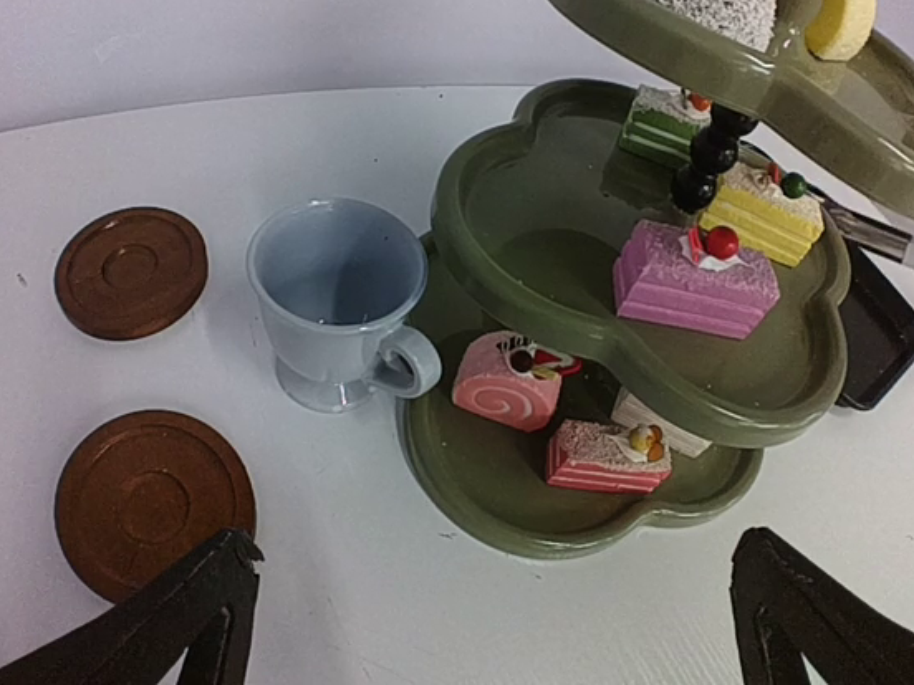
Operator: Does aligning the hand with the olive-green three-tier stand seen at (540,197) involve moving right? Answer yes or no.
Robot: yes
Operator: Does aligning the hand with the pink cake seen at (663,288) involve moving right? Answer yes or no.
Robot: yes
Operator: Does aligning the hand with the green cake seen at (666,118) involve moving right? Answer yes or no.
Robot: yes
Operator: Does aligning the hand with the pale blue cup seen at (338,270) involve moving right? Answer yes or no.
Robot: no
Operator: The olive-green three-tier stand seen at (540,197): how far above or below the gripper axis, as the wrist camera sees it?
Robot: up by 7 mm
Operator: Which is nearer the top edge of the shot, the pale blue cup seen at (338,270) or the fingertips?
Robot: the pale blue cup seen at (338,270)
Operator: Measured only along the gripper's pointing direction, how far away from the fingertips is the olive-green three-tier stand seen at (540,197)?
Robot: ~201 mm
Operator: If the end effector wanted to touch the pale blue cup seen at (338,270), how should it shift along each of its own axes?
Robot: left by 88 mm, then down by 39 mm, then forward by 216 mm
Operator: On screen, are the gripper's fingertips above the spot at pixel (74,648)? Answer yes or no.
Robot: yes
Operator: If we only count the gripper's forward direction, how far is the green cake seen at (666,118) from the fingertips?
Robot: ~253 mm
